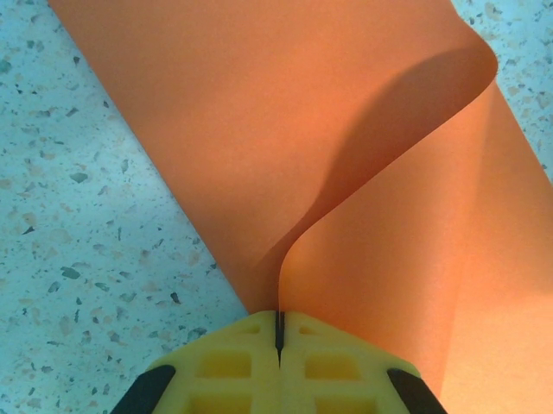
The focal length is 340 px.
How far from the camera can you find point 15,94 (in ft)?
0.294

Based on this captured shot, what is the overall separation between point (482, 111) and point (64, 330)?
0.429 feet

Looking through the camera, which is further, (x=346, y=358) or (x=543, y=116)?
(x=543, y=116)

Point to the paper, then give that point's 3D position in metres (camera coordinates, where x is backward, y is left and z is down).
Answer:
(346, 129), at (-0.093, -0.019, -0.021)

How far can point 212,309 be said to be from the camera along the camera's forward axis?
3.72 inches

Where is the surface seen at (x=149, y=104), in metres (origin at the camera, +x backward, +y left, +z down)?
(-0.090, 0.034, -0.027)

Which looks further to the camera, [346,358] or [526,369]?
[526,369]

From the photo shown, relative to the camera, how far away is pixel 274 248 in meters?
0.093

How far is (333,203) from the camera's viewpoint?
0.307ft

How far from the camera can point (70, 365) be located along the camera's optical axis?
0.305 ft

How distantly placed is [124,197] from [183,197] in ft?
0.054

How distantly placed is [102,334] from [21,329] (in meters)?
0.022

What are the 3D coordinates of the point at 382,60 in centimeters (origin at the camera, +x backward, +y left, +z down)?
(-9.3, -2.9, -4.0)

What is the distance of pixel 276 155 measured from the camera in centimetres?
9.2

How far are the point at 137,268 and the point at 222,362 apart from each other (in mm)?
39

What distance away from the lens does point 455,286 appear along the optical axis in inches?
3.64

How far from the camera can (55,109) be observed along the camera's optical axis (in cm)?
9.0
